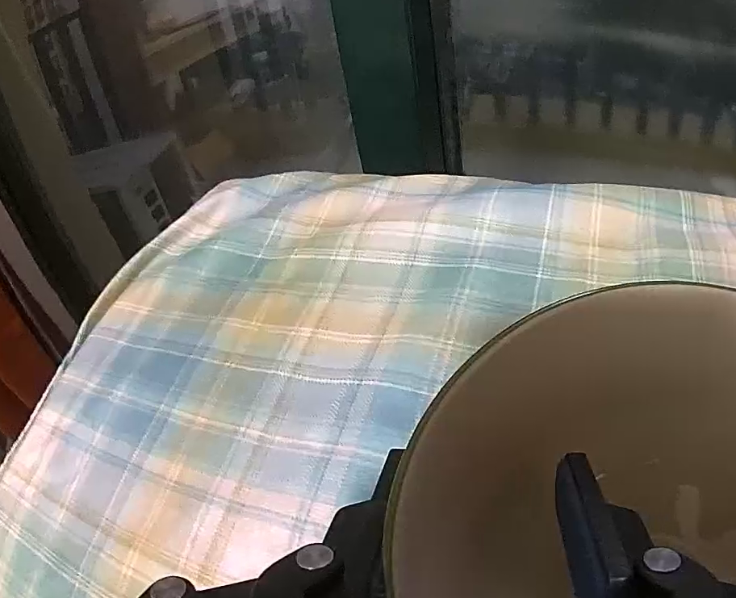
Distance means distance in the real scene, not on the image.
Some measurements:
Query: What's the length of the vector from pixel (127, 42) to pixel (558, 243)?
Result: The distance of pixel (127, 42) from pixel (558, 243) is about 27.6 inches.
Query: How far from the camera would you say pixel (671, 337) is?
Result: From the viewpoint of this photo, pixel (671, 337) is 4.2 inches away.
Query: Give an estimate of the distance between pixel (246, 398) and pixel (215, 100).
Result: The distance of pixel (246, 398) from pixel (215, 100) is about 22.5 inches.
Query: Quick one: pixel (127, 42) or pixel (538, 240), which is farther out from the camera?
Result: Of pixel (538, 240) and pixel (127, 42), the camera is farther from pixel (127, 42).
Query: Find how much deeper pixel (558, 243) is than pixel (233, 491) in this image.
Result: The difference in camera distance, pixel (558, 243) minus pixel (233, 491), is 2.3 inches.
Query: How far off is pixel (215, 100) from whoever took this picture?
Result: In this image, the depth of pixel (215, 100) is roughly 25.4 inches.
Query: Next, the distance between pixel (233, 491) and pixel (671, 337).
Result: Measured in 3D, the distance from pixel (233, 491) to pixel (671, 337) is 6.1 inches.
